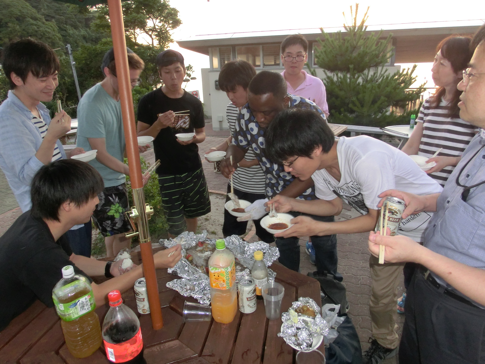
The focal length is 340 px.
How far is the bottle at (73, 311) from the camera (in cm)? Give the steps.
Edge pixels: (65, 266), (88, 355)
Actual span ≈ 29.4 cm
Span in the image = √((88 − 65)² + (355 − 266)²) = 92 px
Distance from the camera = focal length × actual span ÷ span in the image = 340 × 29.4 ÷ 92 = 108.7 cm
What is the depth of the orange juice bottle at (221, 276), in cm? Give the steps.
Edge pixels: (219, 239), (225, 323)
Actual span ≈ 29.7 cm
Span in the image = √((225 − 219)² + (323 − 239)²) = 84 px
Distance from the camera = focal length × actual span ÷ span in the image = 340 × 29.7 ÷ 84 = 120.2 cm
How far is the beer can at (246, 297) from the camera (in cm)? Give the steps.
Edge pixels: (246, 276), (247, 313)
Actual span ≈ 13.9 cm
Span in the image = √((247 − 246)² + (313 − 276)²) = 37 px
Distance from the camera = focal length × actual span ÷ span in the image = 340 × 13.9 ÷ 37 = 127.7 cm
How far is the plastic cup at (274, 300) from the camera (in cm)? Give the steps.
Edge pixels: (273, 282), (273, 319)
Actual span ≈ 13.3 cm
Span in the image = 319 − 282 = 37 px
Distance from the camera = focal length × actual span ÷ span in the image = 340 × 13.3 ÷ 37 = 122.2 cm
